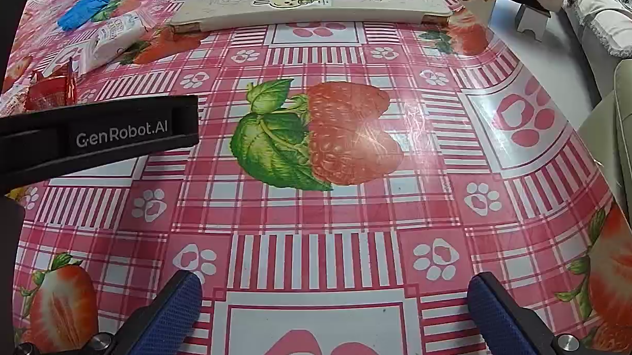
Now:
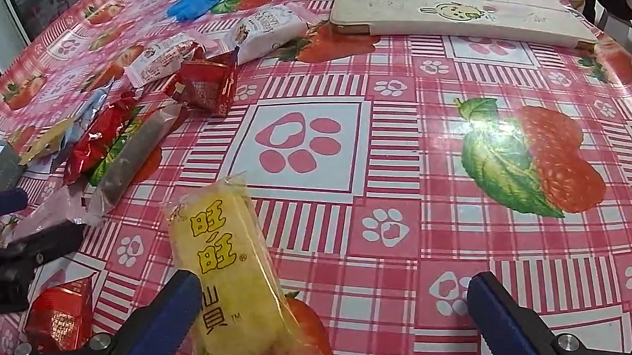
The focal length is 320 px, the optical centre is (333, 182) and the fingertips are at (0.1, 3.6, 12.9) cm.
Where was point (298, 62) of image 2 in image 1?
[132, 65]
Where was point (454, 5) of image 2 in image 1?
out of view
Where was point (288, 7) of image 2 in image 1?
[139, 13]
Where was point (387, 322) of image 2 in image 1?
[136, 287]
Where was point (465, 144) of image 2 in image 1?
[239, 125]
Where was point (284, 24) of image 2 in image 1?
[126, 30]
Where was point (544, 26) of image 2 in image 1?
[384, 4]
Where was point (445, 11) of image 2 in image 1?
[278, 0]
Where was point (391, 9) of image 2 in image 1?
[227, 4]
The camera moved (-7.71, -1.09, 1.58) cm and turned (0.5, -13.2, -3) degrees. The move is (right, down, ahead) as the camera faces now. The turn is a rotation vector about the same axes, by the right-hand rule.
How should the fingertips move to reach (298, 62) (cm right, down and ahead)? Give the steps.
Same point in image 1: (132, 65)
Lens distortion: too large to triangulate
Depth by eye ≈ 22.0 cm
Right of the camera ≈ -2.6 cm
Down from the camera ≈ -8.7 cm
Offset = (right, down, depth) - fingertips = (-2.6, -8.7, 22.0) - (0.1, 3.6, 12.9) = (-2.7, -12.3, 9.1) cm
Between the fingers? no
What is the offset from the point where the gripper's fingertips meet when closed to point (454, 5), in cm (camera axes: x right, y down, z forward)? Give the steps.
Same point in image 1: out of view, so can't triangulate
Depth by eye ≈ 23.8 cm
Right of the camera ≈ 10.7 cm
Down from the camera ≈ -15.6 cm
Offset = (right, down, depth) - fingertips = (10.7, -15.6, 23.8) - (0.1, 3.6, 12.9) = (10.6, -19.2, 10.9) cm
Between the fingers? no
